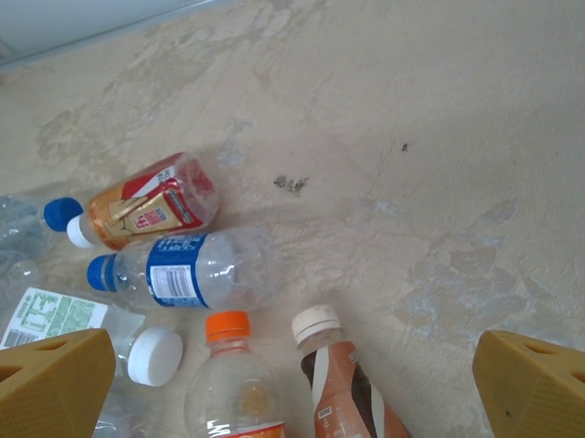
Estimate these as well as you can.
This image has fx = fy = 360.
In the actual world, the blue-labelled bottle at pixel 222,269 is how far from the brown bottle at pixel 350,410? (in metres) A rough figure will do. 0.11 m
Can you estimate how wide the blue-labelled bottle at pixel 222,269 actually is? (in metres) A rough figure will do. 0.05 m
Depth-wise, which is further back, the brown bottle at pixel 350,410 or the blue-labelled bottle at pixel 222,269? the blue-labelled bottle
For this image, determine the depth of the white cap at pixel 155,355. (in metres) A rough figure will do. 0.25 m
